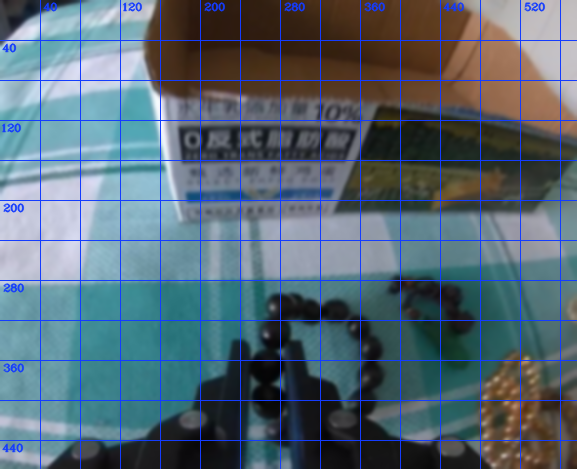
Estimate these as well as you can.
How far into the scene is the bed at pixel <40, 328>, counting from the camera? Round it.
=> 0.15 meters
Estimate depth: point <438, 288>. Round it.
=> 0.19 meters
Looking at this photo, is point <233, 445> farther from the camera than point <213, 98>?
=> no
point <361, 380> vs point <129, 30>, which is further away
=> point <129, 30>
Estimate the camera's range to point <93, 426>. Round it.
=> 0.13 meters
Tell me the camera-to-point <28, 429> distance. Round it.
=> 0.12 meters
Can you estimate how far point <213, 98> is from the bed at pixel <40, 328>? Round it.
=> 0.14 meters
